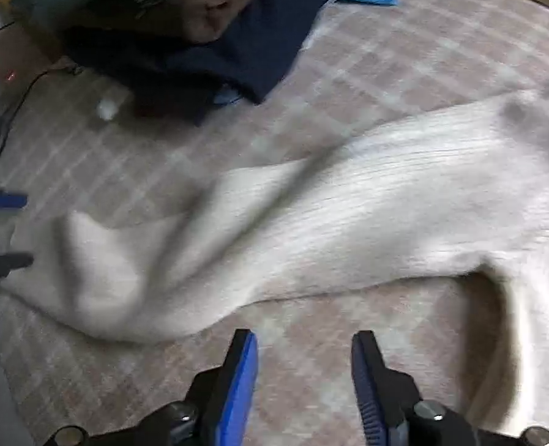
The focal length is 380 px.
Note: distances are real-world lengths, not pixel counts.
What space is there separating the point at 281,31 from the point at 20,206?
291mm

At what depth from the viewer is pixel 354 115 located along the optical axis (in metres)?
0.237

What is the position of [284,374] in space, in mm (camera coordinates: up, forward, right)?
(-76, 179, 4)

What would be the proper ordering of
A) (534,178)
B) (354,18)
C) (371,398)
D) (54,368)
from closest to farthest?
(371,398) → (534,178) → (54,368) → (354,18)

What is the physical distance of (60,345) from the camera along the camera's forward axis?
9.15 inches

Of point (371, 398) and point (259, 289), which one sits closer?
point (371, 398)

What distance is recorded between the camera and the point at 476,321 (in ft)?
0.526

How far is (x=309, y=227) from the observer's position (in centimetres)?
21.0

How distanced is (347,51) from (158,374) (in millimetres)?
260

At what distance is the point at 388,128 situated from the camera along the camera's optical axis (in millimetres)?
224

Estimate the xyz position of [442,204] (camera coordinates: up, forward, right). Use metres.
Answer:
(0.011, 0.192, 0.091)

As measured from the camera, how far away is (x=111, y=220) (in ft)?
0.871

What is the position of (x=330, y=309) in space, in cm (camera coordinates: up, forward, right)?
(-4.4, 18.7, 2.8)

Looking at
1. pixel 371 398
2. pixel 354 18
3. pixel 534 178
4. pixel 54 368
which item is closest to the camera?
pixel 371 398

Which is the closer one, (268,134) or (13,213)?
(268,134)

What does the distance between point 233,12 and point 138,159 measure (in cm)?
13.5

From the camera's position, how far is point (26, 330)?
0.251m

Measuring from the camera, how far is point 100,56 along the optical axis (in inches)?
10.69

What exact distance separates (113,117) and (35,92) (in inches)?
9.38

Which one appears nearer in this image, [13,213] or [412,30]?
[412,30]

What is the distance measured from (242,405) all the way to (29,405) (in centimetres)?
24.0

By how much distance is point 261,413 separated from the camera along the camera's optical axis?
6.82 inches

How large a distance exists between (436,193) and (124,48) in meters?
0.241
